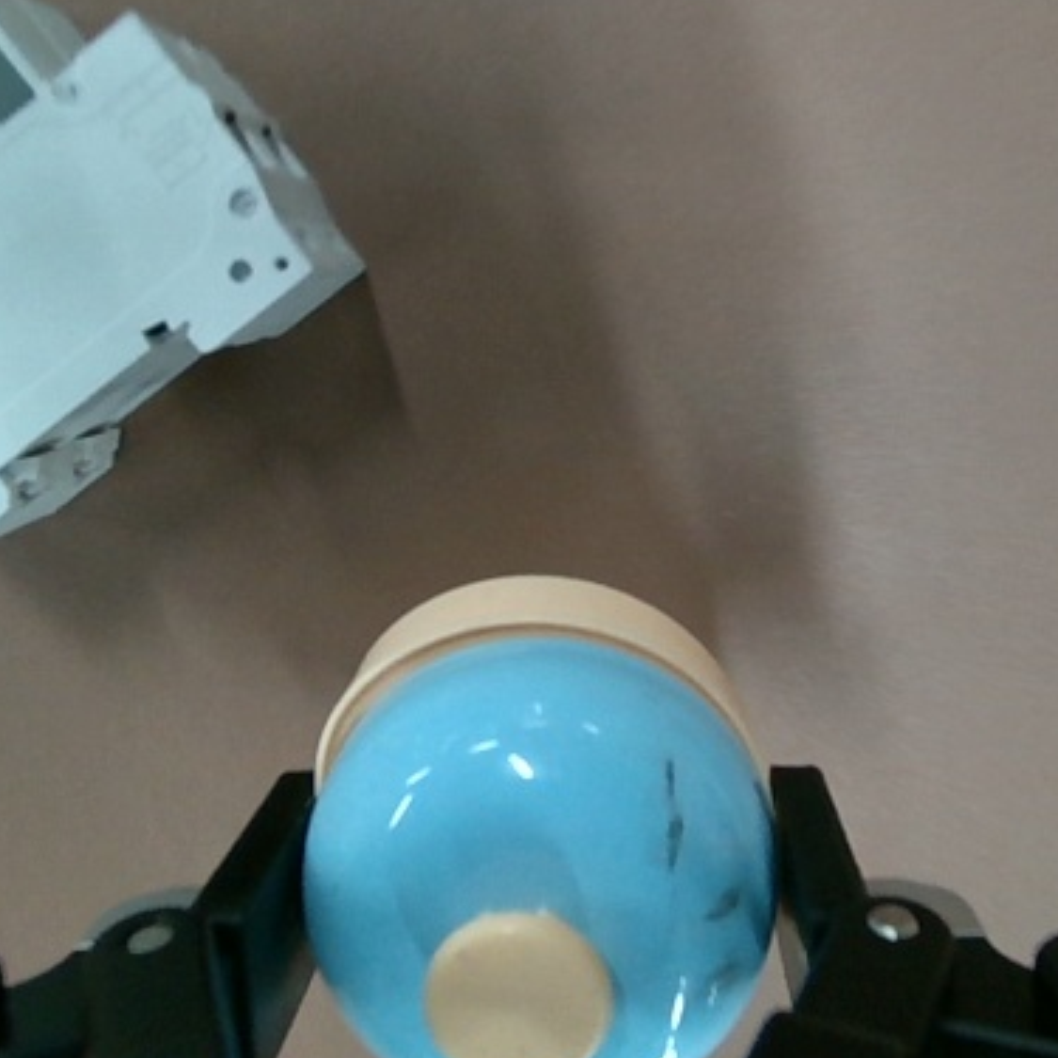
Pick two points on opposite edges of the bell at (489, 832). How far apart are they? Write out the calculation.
Physical span ≈ 5.4 cm
Opposite edges: (308, 832), (771, 832)
Span in the image = 771 − 308 = 463 px
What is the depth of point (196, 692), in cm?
19.5
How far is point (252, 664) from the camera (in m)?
0.20
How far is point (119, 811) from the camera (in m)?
0.20
